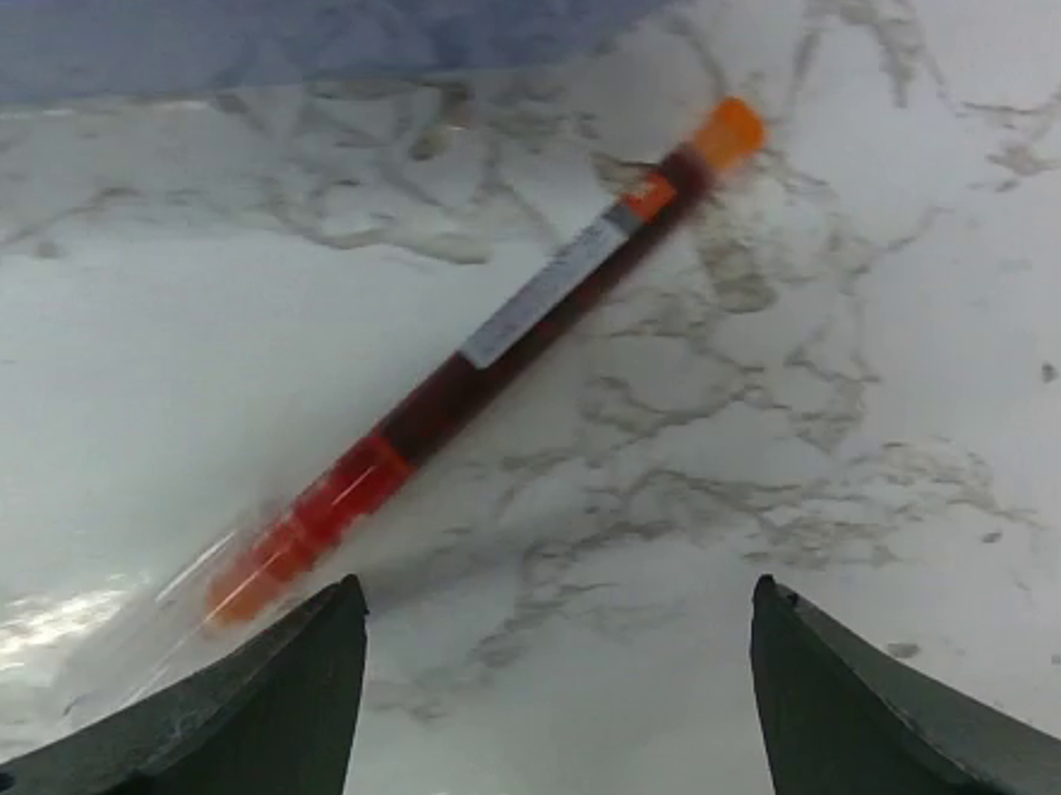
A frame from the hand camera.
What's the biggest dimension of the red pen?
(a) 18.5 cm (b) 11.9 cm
(b) 11.9 cm

